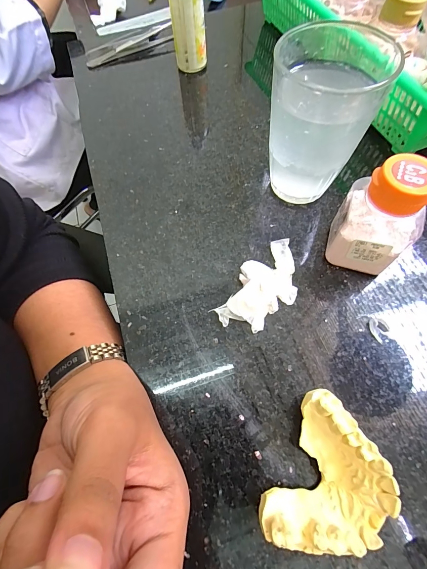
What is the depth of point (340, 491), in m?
0.128
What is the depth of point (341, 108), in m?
0.164
